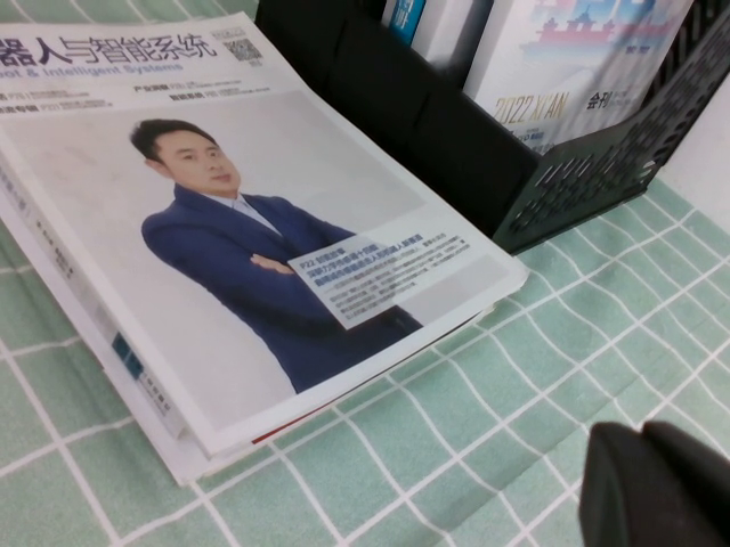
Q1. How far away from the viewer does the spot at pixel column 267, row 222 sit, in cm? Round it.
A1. 35

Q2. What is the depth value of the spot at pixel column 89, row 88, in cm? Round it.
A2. 39

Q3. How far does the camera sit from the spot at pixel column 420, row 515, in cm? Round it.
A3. 32

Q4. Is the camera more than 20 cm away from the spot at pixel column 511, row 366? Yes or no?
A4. yes

